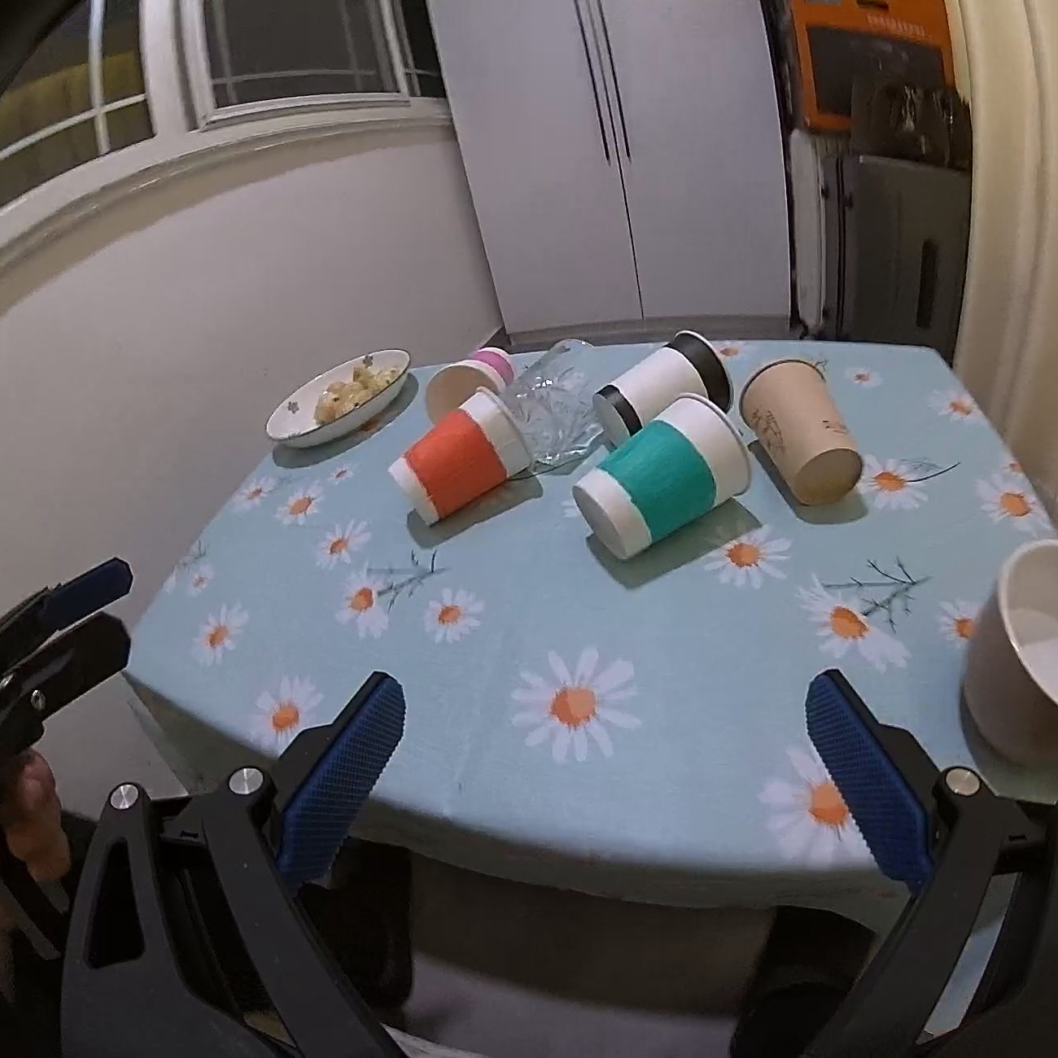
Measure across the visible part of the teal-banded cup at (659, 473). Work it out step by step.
True span ≈ 6.0 cm
Opposite edges: (636, 433), (689, 523)
Span in the image = √((689 − 636)² + (523 − 433)²) = 104 px
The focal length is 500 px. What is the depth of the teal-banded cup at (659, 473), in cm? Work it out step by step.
Depth = focal length × true span ÷ span in the image = 500 × 6.0 ÷ 104 = 28.8 cm
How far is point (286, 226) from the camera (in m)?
0.71
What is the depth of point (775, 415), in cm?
30.7
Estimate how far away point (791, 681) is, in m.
0.23
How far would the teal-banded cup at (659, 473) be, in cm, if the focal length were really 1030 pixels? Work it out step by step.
Depth = focal length × true span ÷ span in the image = 1030 × 6.0 ÷ 104 = 59.4 cm
